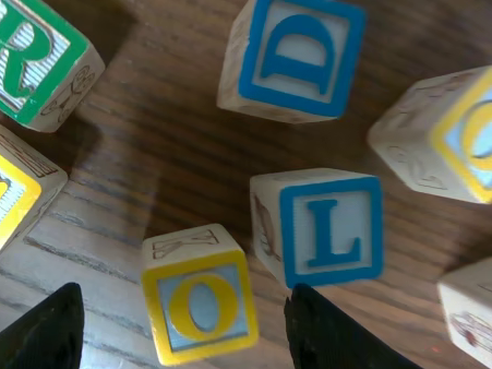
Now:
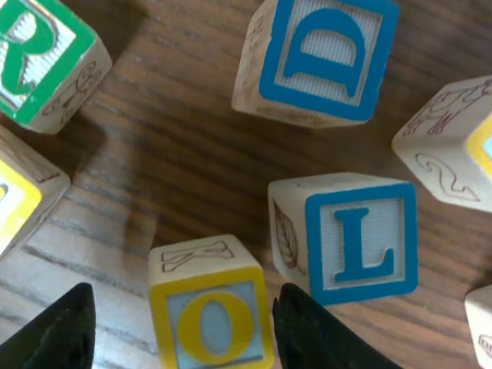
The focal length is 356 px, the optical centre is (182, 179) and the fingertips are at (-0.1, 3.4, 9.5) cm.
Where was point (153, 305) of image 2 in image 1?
[145, 288]
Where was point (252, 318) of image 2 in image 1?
[236, 297]
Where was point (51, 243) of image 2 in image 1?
[51, 235]
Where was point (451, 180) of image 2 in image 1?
[419, 171]
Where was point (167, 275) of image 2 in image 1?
[158, 261]
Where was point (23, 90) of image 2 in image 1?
[23, 92]
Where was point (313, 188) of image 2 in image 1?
[288, 181]
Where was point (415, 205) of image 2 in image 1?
[380, 197]
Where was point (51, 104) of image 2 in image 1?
[49, 105]
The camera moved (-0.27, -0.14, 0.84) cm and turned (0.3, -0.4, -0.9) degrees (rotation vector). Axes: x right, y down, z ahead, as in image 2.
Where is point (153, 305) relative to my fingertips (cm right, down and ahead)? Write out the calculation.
Same point in image 1: (145, 288)
Lens distortion: small
Corrected for the turn = (145, 288) rotated by (-0.3, 0.4, 0.9) degrees = (146, 289)
Parallax in y = 289 − 305 = -16 px
Pixels from centre = 289 − 179 = 110 px
Depth = (focal length × move down − pixels from centre × move ahead) ÷ parallax = (356 × (-0.14) − 110 × 0.84) ÷ (-16) = (-49.84 − 92.4) ÷ (-16) = -142.24 ÷ (-16) = 8.9 cm
Right of the camera = (x − centre x) × depth ÷ focal length = (153 − 182) × 8.9 ÷ 356 = -0.7 cm
Down from the camera = (y − centre y) × depth ÷ focal length = (305 − 179) × 8.9 ÷ 356 = 3.2 cm
Offset = (right, down, depth) − fingertips = (-0.7, 3.2, 8.9) − (-0.1, 3.4, 9.5) = (-0.6, -0.2, -0.6) cm
Between the fingers? yes
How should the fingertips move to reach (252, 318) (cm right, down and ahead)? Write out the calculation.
Same point in image 1: (236, 297)
Lens distortion: small
Corrected for the turn = (236, 297) rotated by (-0.3, 0.4, 0.9) degrees = (237, 300)
Parallax in y = 300 − 318 = -18 px
Pixels from centre = 300 − 179 = 121 px
Depth = (focal length × move down − pixels from centre × move ahead) ÷ parallax = (356 × (-0.14) − 121 × 0.84) ÷ (-18) = (-49.84 − 101.64) ÷ (-18) = -151.48 ÷ (-18) = 8.4 cm
Right of the camera = (x − centre x) × depth ÷ focal length = (252 − 182) × 8.4 ÷ 356 = 1.7 cm
Down from the camera = (y − centre y) × depth ÷ focal length = (318 − 179) × 8.4 ÷ 356 = 3.3 cm
Offset = (right, down, depth) − fingertips = (1.7, 3.3, 8.4) − (-0.1, 3.4, 9.5) = (1.8, -0.1, -1.1) cm
Between the fingers? yes
